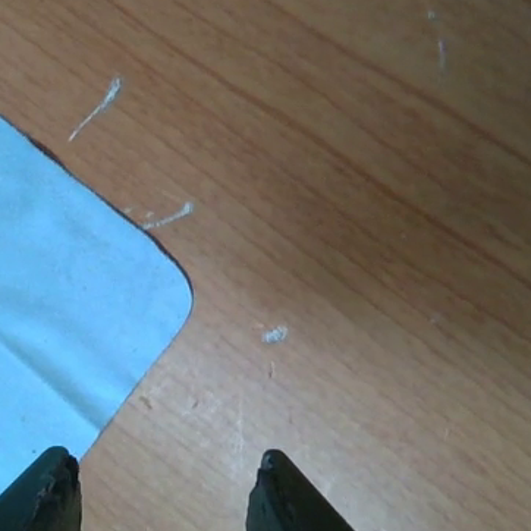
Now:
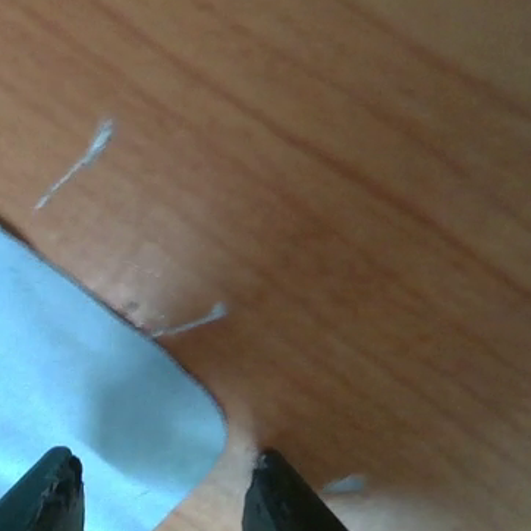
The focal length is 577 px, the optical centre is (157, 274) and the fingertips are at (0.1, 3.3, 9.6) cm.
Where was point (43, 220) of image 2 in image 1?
[73, 148]
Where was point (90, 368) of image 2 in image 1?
[99, 255]
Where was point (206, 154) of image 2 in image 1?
[179, 100]
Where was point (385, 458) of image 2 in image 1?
[298, 313]
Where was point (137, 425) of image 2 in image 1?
[131, 296]
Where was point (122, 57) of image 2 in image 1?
[128, 38]
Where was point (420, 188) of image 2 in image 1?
[312, 117]
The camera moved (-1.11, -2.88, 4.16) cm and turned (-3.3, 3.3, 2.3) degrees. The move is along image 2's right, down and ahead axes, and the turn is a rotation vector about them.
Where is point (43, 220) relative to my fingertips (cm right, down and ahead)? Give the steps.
Same point in image 1: (73, 148)
Lens distortion: small
With the camera's turn undone = (73, 148) rotated by (3.3, -3.3, -2.3) degrees = (31, 115)
Parallax in y = 115 − 220 = -105 px
Pixels from centre = 115 − 274 = -159 px
Depth = (focal length × move down − pixels from centre × move ahead) / parallax = (577 × (-2.88) − (-159) × 4.16) / (-105) = (-1661.76 − (-661.44)) / (-105) = -1000.32 / (-105) = 9.5 cm
Right of the camera = (x − centre x) × depth / focal length = (43 − 157) × 9.5 / 577 = -1.9 cm
Down from the camera = (y − centre y) × depth / focal length = (220 − 274) × 9.5 / 577 = -0.9 cm
Offset = (right, down, depth) − fingertips = (-1.9, -0.9, 9.5) − (0.1, 3.3, 9.6) = (-2.0, -4.2, -0.1) cm
Would closing now pinch that exact spot? no
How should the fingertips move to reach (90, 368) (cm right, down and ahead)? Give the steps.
Same point in image 1: (99, 255)
Lens distortion: small
With the camera's turn undone = (99, 255) rotated by (3.3, -3.3, -2.3) degrees = (64, 224)
Parallax in y = 224 − 368 = -144 px
Pixels from centre = 224 − 274 = -50 px
Depth = (focal length × move down − pixels from centre × move ahead) / parallax = (577 × (-2.88) − (-50) × 4.16) / (-144) = (-1661.76 − (-208)) / (-144) = -1453.76 / (-144) = 10.1 cm
Right of the camera = (x − centre x) × depth / focal length = (90 − 157) × 10.1 / 577 = -1.2 cm
Down from the camera = (y − centre y) × depth / focal length = (368 − 274) × 10.1 / 577 = 1.6 cm
Offset = (right, down, depth) − fingertips = (-1.2, 1.6, 10.1) − (0.1, 3.3, 9.6) = (-1.3, -1.7, 0.5) cm
Would closing now pinch that exact spot? maybe
